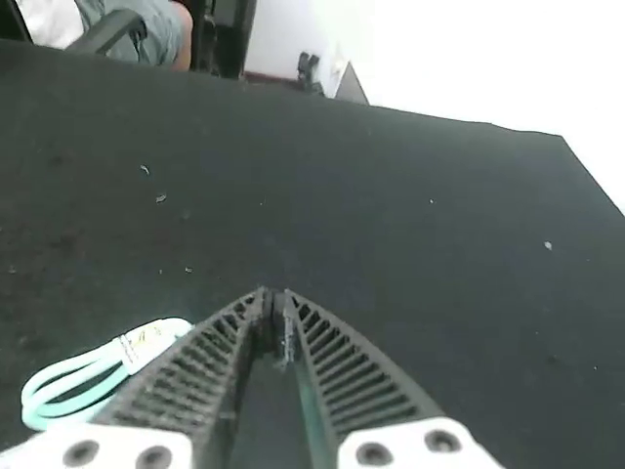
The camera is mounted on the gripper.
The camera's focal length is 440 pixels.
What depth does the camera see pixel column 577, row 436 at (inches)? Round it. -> I'd say 11 in.
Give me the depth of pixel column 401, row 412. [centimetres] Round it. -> It's 8 cm away.
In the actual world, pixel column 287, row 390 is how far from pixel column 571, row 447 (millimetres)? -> Just about 181 mm.
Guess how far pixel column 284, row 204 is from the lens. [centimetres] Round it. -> Pixel column 284, row 204 sits about 35 cm away.
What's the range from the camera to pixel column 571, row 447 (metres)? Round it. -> That's 0.27 m.
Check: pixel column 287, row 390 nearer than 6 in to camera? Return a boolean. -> false
